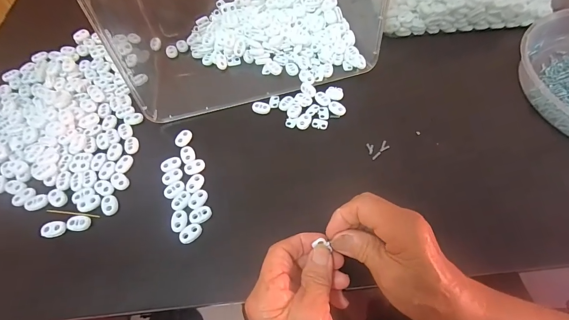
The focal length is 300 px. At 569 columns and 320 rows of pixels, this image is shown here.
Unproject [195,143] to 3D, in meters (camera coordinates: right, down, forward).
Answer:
(-0.104, -0.019, 0.353)

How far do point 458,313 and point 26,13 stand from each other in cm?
70.5

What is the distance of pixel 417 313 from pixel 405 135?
209mm

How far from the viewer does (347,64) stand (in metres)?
0.402

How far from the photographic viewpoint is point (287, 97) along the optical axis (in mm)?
381

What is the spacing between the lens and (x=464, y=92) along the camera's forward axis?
1.298 feet

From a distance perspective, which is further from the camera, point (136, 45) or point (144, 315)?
point (144, 315)

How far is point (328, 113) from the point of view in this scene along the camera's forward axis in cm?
37.1

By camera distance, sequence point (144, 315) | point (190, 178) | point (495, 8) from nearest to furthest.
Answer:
point (190, 178) → point (495, 8) → point (144, 315)

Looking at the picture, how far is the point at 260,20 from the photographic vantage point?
41.6 centimetres

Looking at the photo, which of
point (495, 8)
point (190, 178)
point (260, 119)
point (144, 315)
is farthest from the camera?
point (144, 315)

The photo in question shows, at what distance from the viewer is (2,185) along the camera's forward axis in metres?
0.328

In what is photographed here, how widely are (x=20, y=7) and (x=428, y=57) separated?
2.120ft

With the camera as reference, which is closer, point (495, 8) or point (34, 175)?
point (34, 175)

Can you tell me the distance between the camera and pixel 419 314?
0.211m

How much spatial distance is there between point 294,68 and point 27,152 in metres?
0.331

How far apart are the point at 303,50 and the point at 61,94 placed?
1.044 ft

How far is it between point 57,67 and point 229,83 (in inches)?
9.38

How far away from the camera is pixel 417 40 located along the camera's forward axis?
1.452 ft

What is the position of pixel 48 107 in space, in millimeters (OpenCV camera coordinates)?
(-288, -64, 369)

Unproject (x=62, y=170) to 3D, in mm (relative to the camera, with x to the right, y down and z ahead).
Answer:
(-247, 11, 336)

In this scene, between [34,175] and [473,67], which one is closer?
[34,175]

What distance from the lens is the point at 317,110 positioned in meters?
0.372
